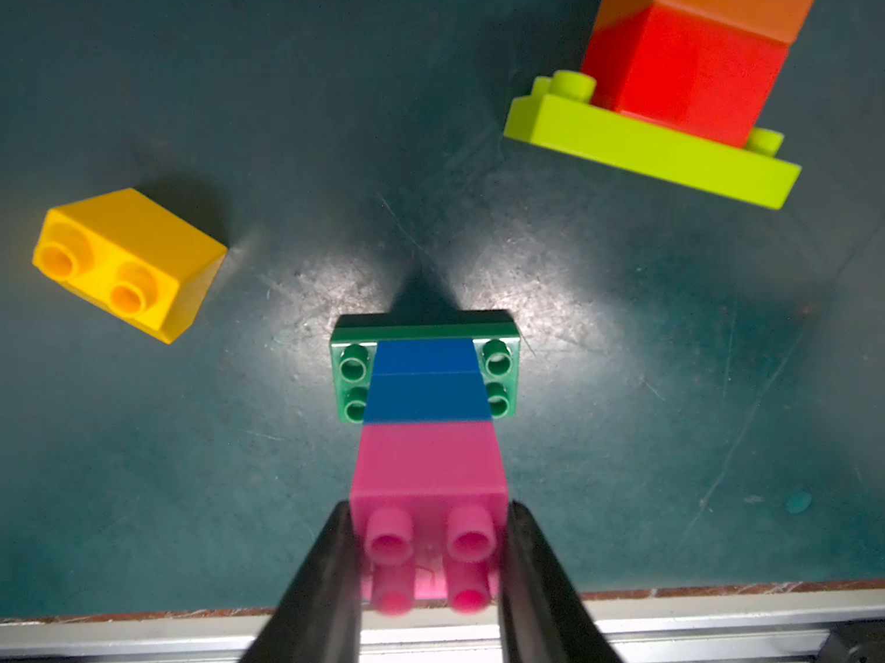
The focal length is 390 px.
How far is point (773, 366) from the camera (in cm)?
12.7
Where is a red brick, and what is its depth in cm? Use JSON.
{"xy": [684, 75], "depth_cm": 7.2}
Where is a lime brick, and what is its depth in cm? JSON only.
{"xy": [649, 147], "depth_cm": 7.6}
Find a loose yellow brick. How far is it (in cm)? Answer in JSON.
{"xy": [132, 256], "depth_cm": 8.8}
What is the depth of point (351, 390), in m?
0.121
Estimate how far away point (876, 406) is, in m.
0.133
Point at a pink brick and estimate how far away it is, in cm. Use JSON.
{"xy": [427, 462], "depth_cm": 8.3}
